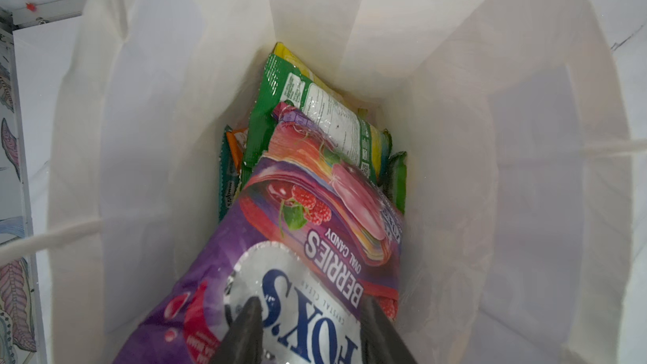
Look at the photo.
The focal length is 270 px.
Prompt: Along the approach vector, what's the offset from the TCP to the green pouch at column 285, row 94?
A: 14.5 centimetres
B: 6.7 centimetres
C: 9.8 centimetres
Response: A

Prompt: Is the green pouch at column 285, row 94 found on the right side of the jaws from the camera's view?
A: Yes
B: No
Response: B

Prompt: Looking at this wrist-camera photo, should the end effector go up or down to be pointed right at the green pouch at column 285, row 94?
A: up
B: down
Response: A

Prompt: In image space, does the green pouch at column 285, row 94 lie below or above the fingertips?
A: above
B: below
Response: A

